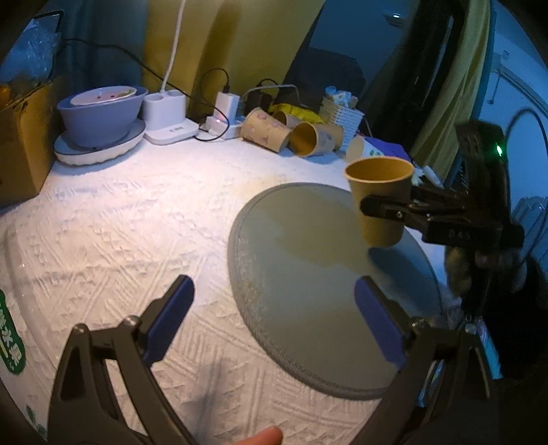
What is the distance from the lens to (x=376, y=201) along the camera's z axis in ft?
0.537

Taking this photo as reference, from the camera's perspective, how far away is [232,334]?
0.454ft

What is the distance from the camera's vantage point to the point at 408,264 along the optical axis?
0.255 m

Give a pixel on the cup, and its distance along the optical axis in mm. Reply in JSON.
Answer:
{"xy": [381, 230], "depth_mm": 191}

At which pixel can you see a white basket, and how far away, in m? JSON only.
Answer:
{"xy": [343, 116], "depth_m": 0.491}

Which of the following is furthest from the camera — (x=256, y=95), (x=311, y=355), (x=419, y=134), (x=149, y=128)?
(x=419, y=134)

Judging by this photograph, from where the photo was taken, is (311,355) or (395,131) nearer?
(311,355)

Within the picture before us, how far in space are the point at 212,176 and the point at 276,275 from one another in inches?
6.53

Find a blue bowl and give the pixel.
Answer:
(99,113)

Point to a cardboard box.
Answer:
(21, 137)

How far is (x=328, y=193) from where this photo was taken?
327mm

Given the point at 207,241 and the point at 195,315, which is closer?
the point at 195,315

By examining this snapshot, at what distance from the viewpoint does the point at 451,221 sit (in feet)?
0.357

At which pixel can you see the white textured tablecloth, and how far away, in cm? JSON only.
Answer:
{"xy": [137, 223], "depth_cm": 18.1}

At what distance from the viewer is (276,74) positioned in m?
0.414

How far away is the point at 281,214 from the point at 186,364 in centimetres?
19.2

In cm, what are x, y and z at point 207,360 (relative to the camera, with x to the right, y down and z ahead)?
(-4.5, 9.7, 11.7)

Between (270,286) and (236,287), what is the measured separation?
30 mm

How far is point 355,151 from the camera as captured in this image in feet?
1.499

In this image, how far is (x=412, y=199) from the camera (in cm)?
20.3

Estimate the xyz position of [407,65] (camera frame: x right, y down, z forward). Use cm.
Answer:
(74.8, -86.3, 73.2)

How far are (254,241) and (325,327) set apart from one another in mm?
108
